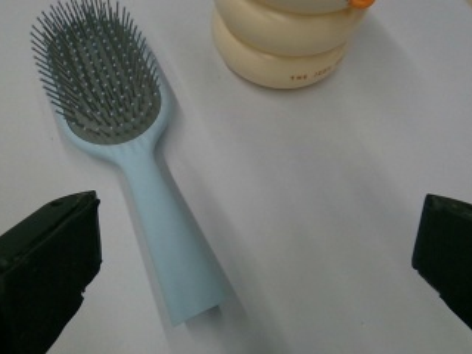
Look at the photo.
Operator: Quick check: width of the handle at (186,267)? Report lengths in centimetres. Leave out the unit.
Robot: 2.7
Operator: Please determine how far apart the handle at (186,267) and the brush at (105,84) are. Report lengths in centimetres. Leave out the unit.
Robot: 12.2
Operator: What's the z-distance of the handle at (186,267) from the camera? Report lengths in centimetres. Leave out the unit.
Robot: 16.4
